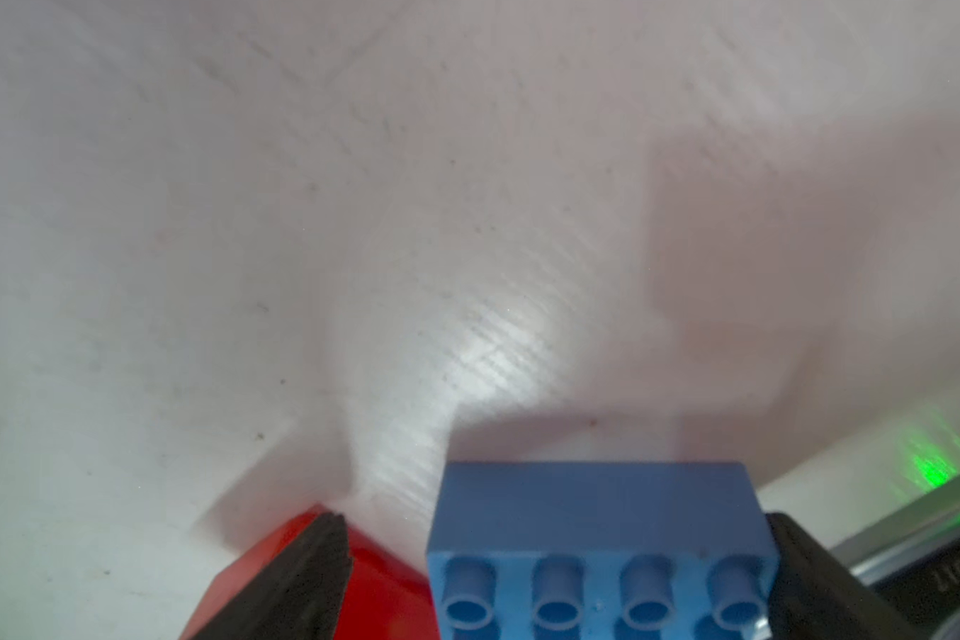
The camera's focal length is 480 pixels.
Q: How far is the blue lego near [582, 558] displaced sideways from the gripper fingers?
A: right by 0.7 cm
